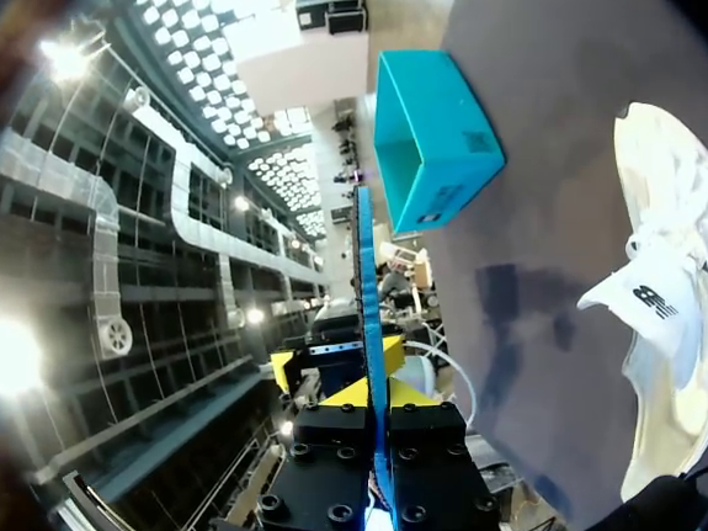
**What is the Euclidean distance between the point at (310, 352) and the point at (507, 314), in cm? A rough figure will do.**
Around 37 cm.

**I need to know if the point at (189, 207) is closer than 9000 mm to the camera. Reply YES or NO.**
YES.

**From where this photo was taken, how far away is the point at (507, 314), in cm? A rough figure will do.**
Around 42 cm.

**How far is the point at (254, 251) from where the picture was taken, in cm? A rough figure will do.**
Around 750 cm.

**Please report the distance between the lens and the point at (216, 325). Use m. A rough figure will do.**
Around 5.86 m.

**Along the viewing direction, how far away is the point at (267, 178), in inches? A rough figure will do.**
Around 311 in.

